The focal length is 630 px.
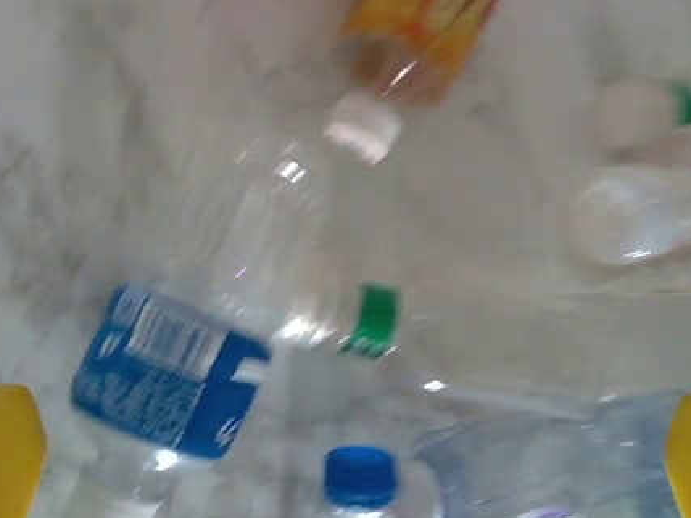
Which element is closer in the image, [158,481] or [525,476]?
[158,481]

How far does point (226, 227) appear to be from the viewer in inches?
11.21

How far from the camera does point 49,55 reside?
0.818 ft

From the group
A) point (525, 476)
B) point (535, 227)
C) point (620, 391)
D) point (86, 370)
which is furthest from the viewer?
point (535, 227)

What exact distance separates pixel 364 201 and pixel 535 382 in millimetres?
120

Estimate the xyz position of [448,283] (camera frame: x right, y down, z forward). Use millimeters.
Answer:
(47, 11, 291)

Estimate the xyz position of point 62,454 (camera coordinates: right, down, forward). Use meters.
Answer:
(-0.114, 0.078, 0.256)

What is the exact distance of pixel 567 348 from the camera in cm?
31.4

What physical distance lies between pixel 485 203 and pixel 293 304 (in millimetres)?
144

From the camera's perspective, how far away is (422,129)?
1.094 ft

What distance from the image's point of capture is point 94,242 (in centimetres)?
25.9

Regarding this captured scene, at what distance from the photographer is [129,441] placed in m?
0.239

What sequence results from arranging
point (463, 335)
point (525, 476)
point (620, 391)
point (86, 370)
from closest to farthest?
point (86, 370) < point (463, 335) < point (525, 476) < point (620, 391)

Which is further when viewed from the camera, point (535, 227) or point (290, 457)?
point (535, 227)

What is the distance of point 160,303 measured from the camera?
0.222 m

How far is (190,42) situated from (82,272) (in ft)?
0.362

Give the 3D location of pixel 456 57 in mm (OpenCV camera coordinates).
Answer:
(50, -92, 281)

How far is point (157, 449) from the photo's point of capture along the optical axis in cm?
21.8

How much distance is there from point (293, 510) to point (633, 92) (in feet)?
0.968

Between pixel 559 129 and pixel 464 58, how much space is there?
0.391ft

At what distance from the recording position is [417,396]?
1.098 feet

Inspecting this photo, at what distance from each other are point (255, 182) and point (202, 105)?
1.65 inches

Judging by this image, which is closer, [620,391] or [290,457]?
[290,457]
